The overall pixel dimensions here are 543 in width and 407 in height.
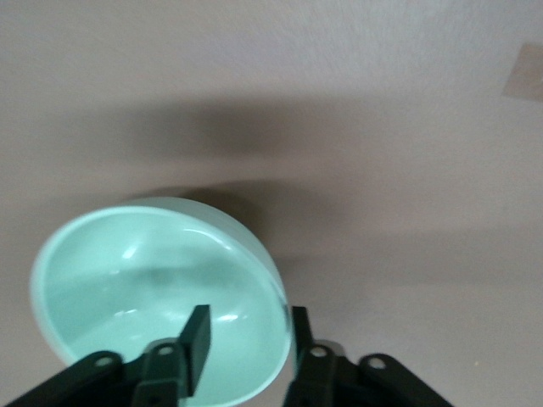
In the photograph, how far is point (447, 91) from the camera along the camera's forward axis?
0.162m

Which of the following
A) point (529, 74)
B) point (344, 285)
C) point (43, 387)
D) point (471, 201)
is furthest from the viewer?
point (344, 285)

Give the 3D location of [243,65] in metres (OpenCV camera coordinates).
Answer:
(-0.015, -0.070, 0.166)

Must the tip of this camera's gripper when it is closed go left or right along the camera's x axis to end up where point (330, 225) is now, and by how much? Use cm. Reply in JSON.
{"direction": "right", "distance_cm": 4.5}

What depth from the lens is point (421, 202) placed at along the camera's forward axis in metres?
0.186

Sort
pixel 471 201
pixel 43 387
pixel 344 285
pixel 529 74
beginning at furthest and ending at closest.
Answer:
1. pixel 344 285
2. pixel 471 201
3. pixel 529 74
4. pixel 43 387

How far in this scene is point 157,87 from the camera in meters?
0.173

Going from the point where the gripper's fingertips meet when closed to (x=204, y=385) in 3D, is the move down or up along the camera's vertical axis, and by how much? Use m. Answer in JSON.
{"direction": "down", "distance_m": 0.038}

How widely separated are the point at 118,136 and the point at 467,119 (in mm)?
188

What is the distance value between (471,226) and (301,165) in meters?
0.105

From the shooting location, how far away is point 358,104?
16.8 cm

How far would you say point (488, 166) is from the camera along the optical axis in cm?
17.5

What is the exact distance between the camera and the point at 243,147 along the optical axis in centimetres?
18.2

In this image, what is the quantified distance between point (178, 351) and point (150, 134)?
0.391 ft

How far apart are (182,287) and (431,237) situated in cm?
15.1

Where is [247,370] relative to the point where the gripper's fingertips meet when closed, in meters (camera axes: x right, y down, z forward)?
(-0.003, 0.030, 0.012)

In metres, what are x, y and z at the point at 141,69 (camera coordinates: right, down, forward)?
(-0.069, -0.071, 0.170)

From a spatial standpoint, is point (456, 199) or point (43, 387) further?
point (456, 199)

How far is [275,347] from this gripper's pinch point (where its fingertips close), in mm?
18

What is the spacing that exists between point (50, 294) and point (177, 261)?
0.064 metres

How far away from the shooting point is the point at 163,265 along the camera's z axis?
0.639 feet

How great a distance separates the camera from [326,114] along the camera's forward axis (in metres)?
0.172

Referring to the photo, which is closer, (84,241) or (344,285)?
(84,241)

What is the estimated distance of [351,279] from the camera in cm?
21.0

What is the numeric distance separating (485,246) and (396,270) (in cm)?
5.3

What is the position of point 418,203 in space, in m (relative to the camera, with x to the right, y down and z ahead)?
(0.083, -0.001, 0.186)

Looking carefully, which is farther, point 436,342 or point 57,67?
point 436,342
